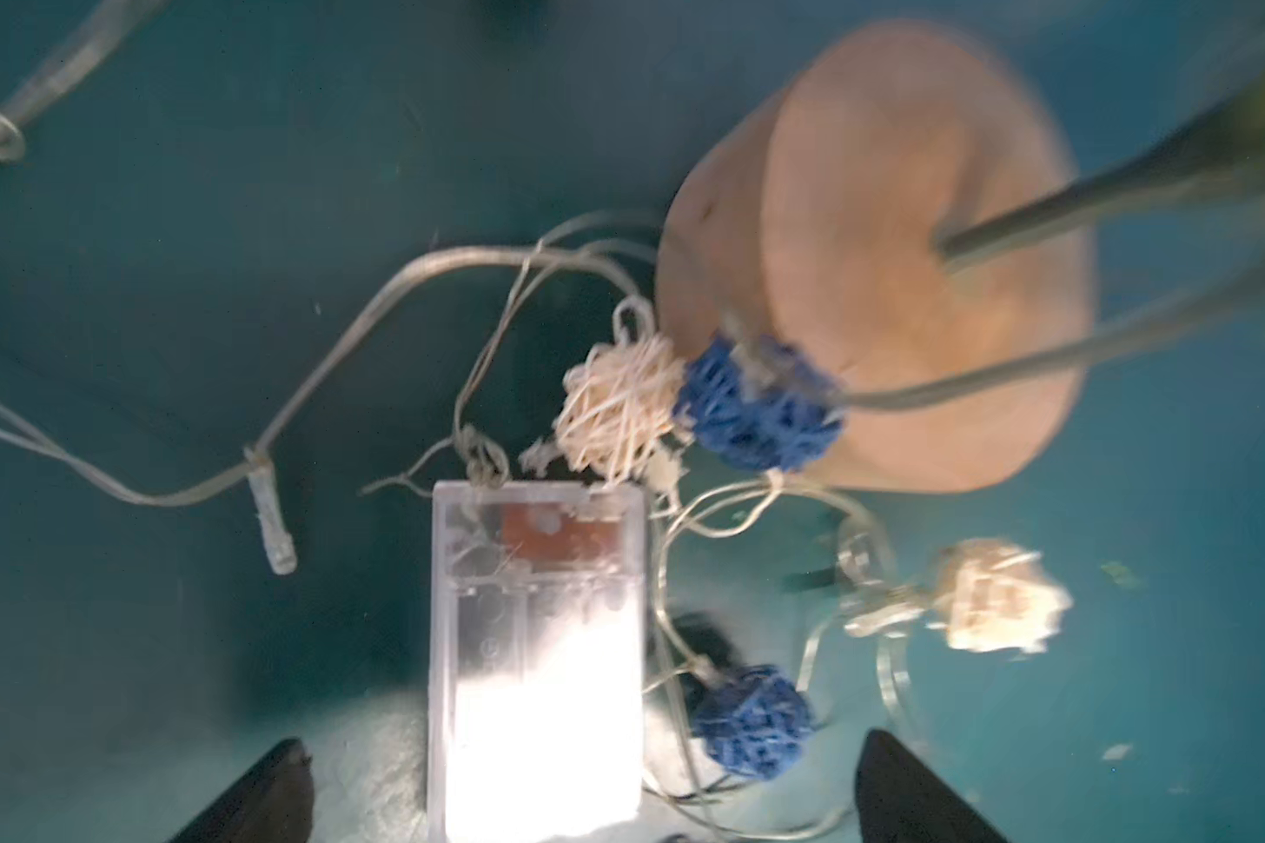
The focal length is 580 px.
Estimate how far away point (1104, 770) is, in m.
0.221
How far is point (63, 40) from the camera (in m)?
0.122
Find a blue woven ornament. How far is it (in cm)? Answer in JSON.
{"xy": [752, 720], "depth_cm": 15.1}
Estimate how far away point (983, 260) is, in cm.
13.2
